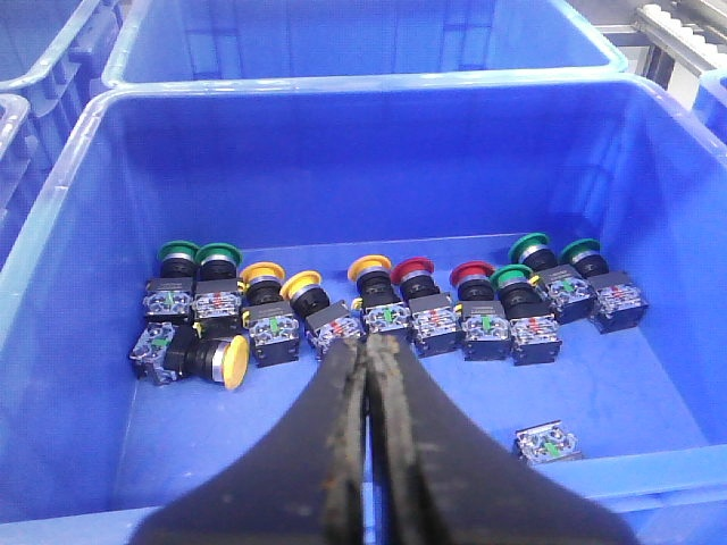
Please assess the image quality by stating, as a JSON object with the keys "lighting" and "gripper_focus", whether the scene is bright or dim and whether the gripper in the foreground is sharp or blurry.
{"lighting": "bright", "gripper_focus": "blurry"}
Which one's further back, the spot at (437,139) or the loose contact block near (549,444)?
the spot at (437,139)
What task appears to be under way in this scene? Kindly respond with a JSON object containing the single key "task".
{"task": "picking or sorting push-button switches in a blue bin with a gripper"}
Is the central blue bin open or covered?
The central blue bin is open at the top.
